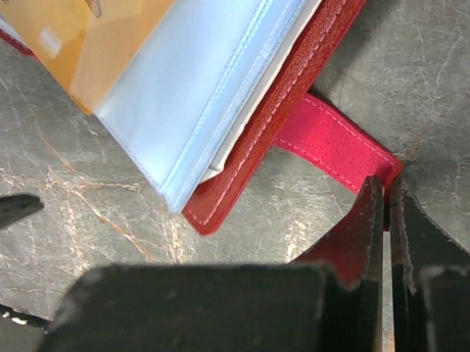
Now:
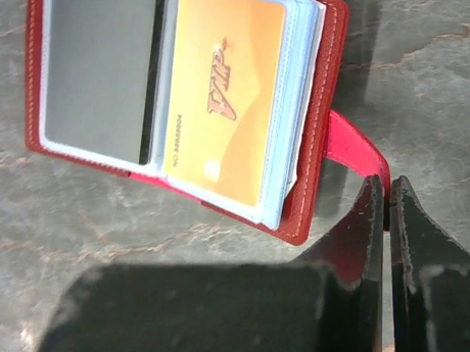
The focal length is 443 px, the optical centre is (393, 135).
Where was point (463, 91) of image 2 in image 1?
out of view
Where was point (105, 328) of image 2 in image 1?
on the gripper
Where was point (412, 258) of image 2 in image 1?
on the gripper
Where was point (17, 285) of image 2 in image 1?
out of view
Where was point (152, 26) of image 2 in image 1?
out of view
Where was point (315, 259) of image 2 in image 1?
on the gripper
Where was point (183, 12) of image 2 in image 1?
out of view
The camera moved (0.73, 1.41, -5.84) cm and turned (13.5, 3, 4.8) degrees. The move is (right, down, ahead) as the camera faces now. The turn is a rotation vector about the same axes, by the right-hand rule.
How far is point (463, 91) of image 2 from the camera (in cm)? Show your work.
Match in image 1: out of view, so can't triangulate
Estimated depth ≈ 18.6 cm
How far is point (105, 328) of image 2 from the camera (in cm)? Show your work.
Match in image 1: it moves with the camera, so can't triangulate
Estimated depth ≈ 3.1 cm
